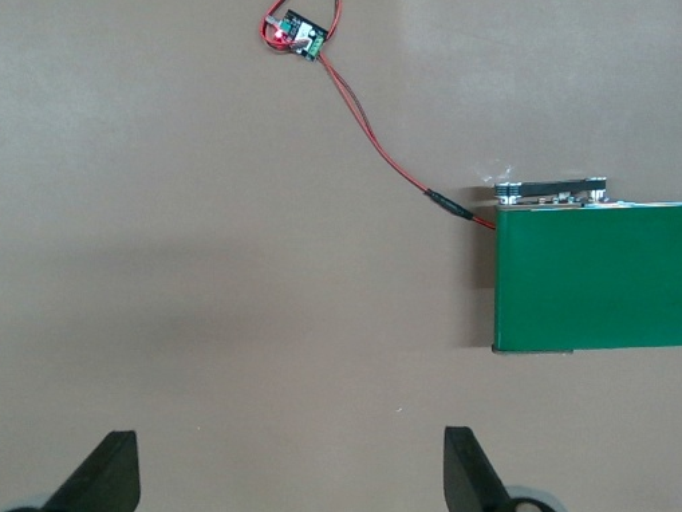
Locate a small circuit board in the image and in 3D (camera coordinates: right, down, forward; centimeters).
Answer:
[299,36], at (-4.4, -23.1, 54.0)

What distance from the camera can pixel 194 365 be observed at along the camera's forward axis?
63.2cm

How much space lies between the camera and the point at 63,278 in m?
0.61

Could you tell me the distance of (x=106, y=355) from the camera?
0.63 metres

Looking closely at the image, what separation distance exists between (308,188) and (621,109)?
35.1 centimetres

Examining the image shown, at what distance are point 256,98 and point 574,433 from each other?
552 millimetres

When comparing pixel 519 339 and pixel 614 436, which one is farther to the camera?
pixel 614 436

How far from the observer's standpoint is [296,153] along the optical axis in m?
0.58

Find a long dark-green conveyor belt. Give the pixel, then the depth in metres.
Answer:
[623, 278], 0.531 metres

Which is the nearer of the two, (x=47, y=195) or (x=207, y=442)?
(x=47, y=195)

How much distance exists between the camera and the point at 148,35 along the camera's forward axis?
0.55m

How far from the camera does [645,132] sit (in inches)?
22.43

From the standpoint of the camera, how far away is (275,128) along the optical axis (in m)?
0.57

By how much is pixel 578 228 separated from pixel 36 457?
707 millimetres

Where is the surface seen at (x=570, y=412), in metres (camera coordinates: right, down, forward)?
(0.279, 0.190, 0.642)

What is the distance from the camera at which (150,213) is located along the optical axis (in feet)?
1.94

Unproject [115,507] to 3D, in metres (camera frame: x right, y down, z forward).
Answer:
(-0.059, 0.066, 0.135)

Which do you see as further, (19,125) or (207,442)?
(207,442)

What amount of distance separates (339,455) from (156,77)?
1.641 ft
